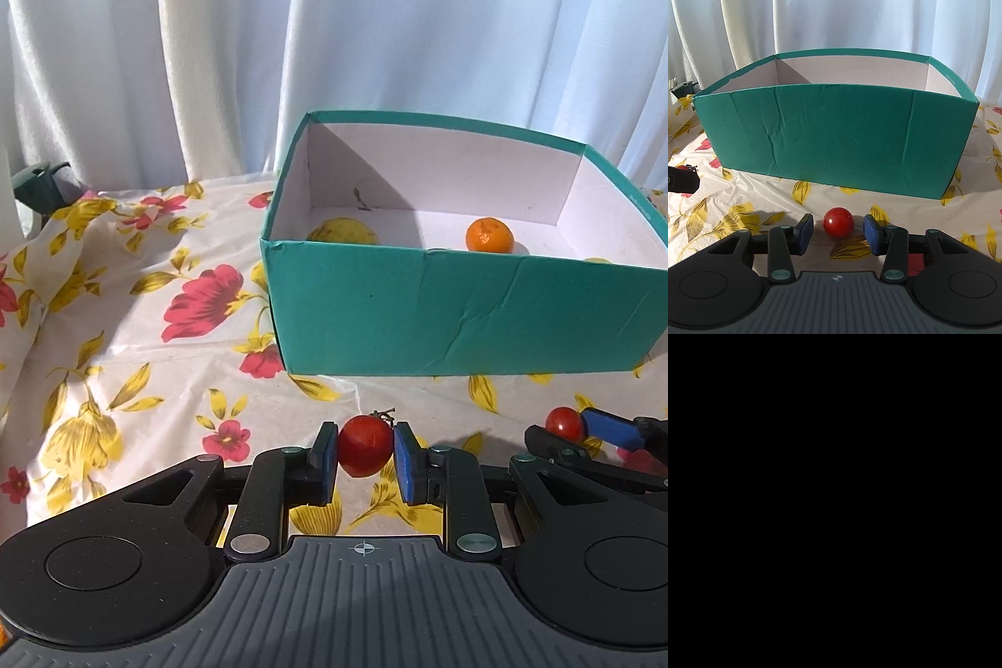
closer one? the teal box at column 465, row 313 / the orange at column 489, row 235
the teal box
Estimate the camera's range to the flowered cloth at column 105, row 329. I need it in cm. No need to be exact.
29 cm
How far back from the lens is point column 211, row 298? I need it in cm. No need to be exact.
31 cm
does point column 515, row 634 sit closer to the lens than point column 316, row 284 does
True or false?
true
